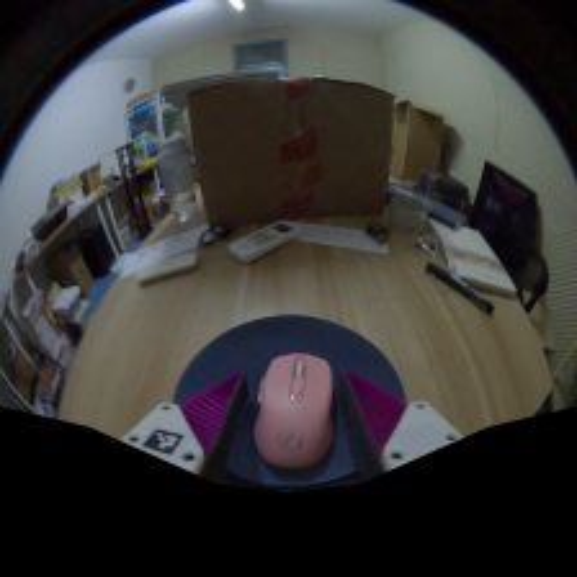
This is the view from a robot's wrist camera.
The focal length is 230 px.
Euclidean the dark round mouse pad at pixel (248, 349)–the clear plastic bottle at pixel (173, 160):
0.47 m.
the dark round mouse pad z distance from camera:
0.24 m.
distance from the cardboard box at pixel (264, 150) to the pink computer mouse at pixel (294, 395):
0.40 m.
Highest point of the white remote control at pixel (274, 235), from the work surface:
0.02 m.
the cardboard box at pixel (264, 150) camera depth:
0.36 m.
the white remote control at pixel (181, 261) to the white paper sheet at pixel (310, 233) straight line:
0.24 m.
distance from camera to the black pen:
0.32 m.
